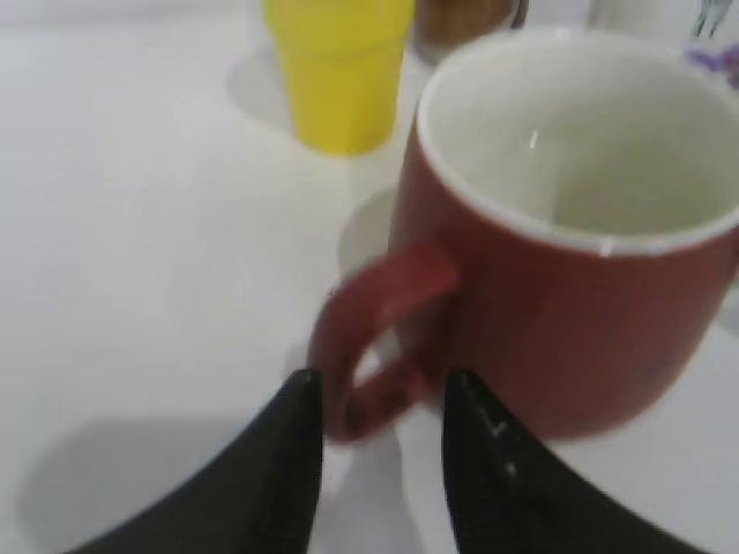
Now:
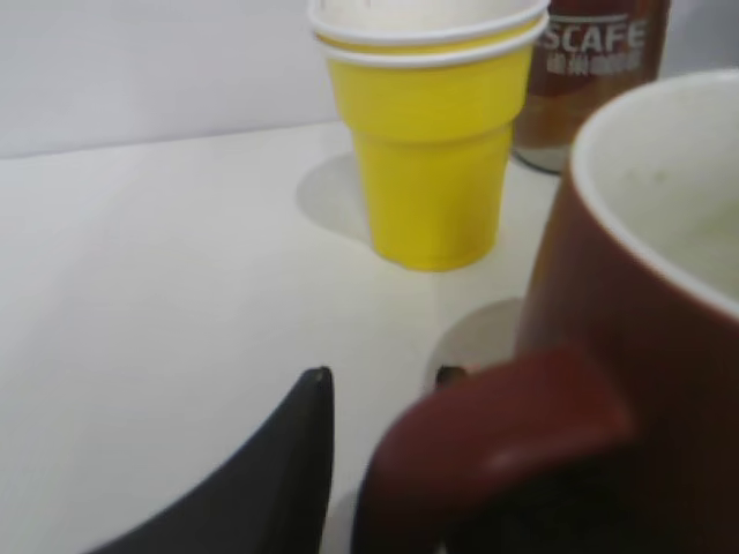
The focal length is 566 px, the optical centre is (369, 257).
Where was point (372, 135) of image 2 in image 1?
[292, 47]
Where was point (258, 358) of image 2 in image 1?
[207, 228]
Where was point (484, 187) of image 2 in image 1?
[384, 90]
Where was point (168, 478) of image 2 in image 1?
[149, 314]
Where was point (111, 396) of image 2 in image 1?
[92, 259]
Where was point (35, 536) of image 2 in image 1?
[54, 356]
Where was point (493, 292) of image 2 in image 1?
[391, 175]
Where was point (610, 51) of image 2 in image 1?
out of view
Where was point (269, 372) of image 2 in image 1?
[218, 239]
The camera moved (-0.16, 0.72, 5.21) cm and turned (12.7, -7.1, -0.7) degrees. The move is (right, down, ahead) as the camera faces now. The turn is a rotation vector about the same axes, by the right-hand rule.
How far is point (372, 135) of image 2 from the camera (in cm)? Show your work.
Same point in image 1: (292, 47)
Lens distortion: small
Without the rotation = (292, 47) rotated by (-12.7, 7.1, 0.7) degrees = (367, 182)
Parallax in y = 182 - 135 = 47 px
Pixels from centre = 182 - 257 = -75 px
Depth = (focal length × move down - pixels from centre × move ahead) / parallax = (566 × 0.72 - (-75) × 5.21) / 47 = (407.52 - (-390.75)) / 47 = 798.27 / 47 = 17.0 cm
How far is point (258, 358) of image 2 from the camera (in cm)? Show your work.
Same point in image 1: (207, 228)
Lens distortion: small
Without the rotation = (207, 228) rotated by (-12.7, 7.1, 0.7) degrees = (279, 352)
Parallax in x = 279 - 258 = 21 px
Pixels from centre = 279 - 369 = -90 px
Depth = (focal length × move right - pixels from centre × move ahead) / parallax = (566 × (-0.16) - (-90) × 5.21) / 21 = (-90.56 - (-468.9)) / 21 = 378.34 / 21 = 18.0 cm
